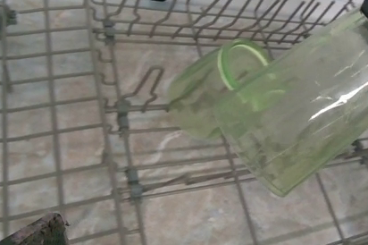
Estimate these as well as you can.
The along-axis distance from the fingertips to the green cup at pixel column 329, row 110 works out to 11.0 centimeters.
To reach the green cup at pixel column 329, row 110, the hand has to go right.
